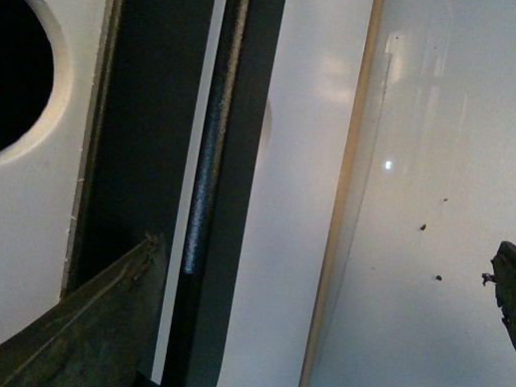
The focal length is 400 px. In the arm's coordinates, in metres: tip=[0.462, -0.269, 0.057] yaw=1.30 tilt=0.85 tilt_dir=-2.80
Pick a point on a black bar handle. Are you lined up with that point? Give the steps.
Black bar handle: at (212, 124)
Where the gripper would land if it went straight down: (440, 239)
Offset right in the image ≈ -0.010 m
Offset up in the image ≈ 0.027 m
Image right, in the arm's axes = (cos(yaw), sin(yaw)) = (cos(1.30), sin(1.30)) = (0.267, 0.964)
Image up, in the arm's axes = (-sin(yaw), cos(yaw)) = (-0.964, 0.267)
Move = offset right × image right + offset up × image up = -0.010 × (0.267, 0.964) + 0.027 × (-0.964, 0.267) = (-0.029, -0.002) m
New position = tip + move = (0.462, -0.269) + (-0.029, -0.002) = (0.433, -0.271) m
Length of the move = √((-0.029)² + (-0.002)²) = 0.029 m
Lined up (within 0.02 m)? 0.029 ≥ 0.02, so no
